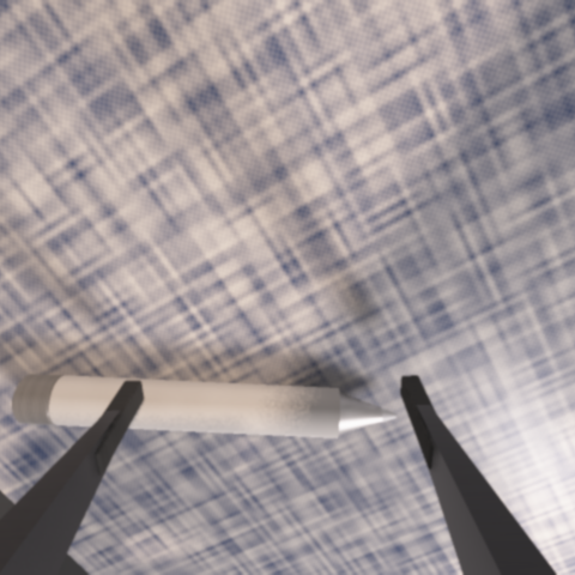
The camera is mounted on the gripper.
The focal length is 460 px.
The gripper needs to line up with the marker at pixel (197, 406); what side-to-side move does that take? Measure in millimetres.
Looks like 25 millimetres to the left.
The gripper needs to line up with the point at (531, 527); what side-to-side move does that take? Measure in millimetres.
Looks like 106 millimetres to the right.
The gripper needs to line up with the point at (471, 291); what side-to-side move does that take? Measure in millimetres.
Looks like 66 millimetres to the right.
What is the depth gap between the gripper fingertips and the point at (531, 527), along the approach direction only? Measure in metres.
Looks like 0.018 metres.
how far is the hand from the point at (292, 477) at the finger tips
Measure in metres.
Estimated at 0.057 metres.
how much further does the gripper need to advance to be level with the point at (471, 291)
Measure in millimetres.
15 millimetres in the pointing direction.
